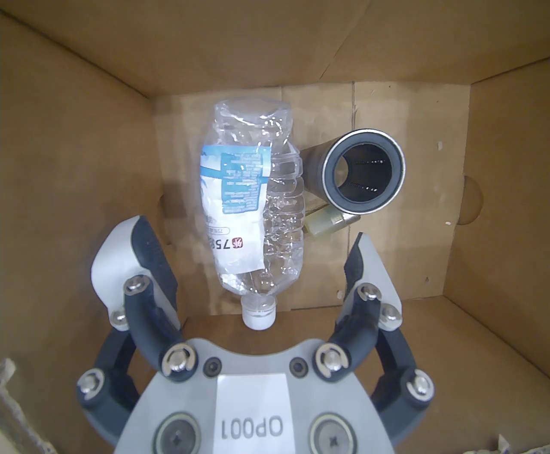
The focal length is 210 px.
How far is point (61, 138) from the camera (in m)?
0.093
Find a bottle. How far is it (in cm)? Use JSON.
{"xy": [249, 133], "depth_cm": 14.4}
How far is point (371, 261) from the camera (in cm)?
10.2
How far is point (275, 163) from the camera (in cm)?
15.0
